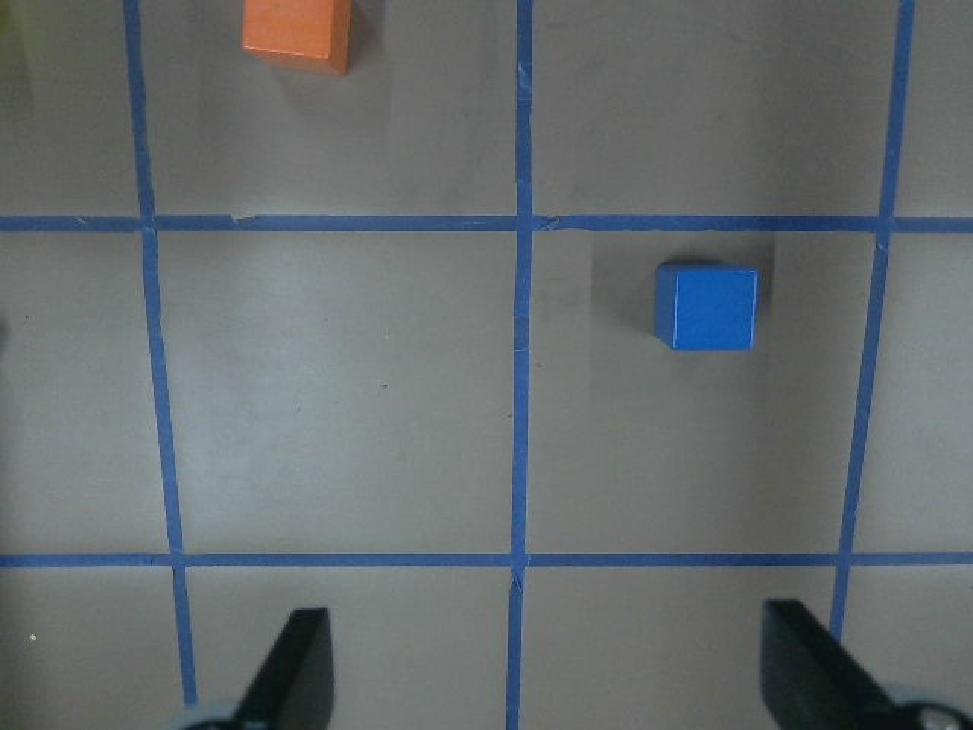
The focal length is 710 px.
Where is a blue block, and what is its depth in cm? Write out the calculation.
Pixel: (704, 300)
Edges: (656, 307), (754, 307)
Size in pixels = 754 - 656 = 98 px
Actual size ≈ 6.0 cm
Depth = focal length * actual size / size in pixels = 710 * 6.0 / 98 = 43.5 cm
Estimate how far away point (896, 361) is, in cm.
48.2
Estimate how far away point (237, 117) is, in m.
0.446
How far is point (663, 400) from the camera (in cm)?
48.7
